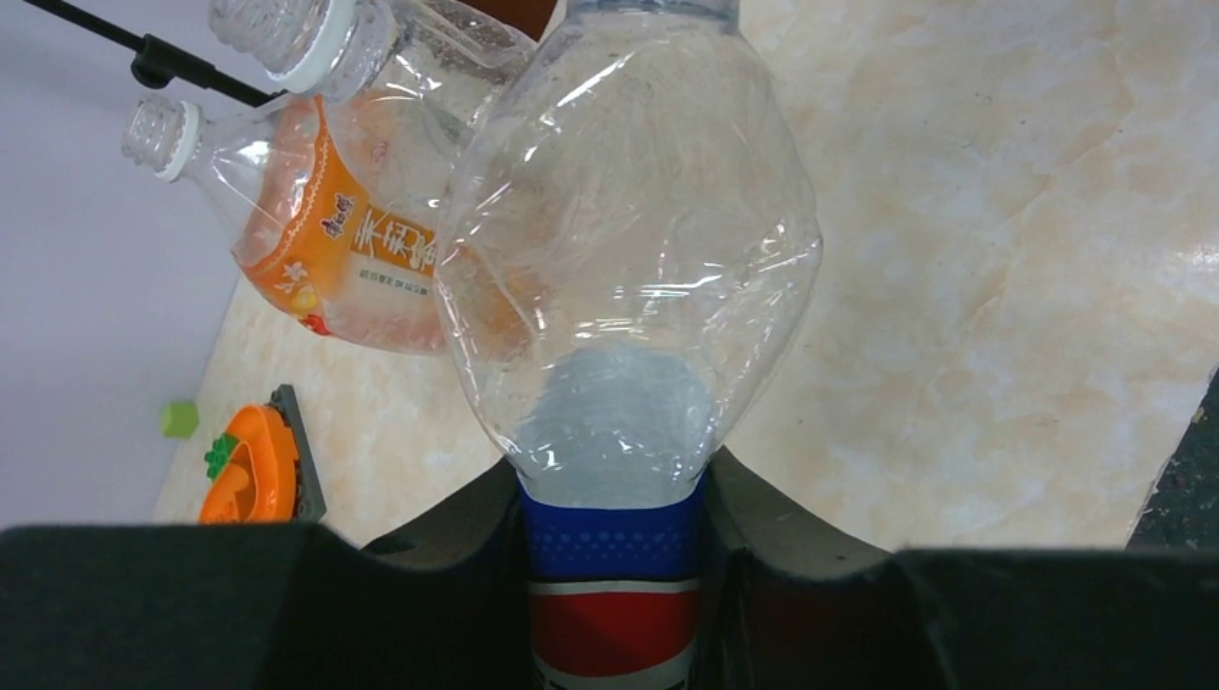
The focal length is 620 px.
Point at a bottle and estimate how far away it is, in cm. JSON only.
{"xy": [633, 212], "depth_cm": 9.1}
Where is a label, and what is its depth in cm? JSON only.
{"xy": [348, 243], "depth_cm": 26.0}
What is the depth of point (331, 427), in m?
0.47
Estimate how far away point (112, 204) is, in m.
0.54
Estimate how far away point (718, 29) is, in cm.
9.7
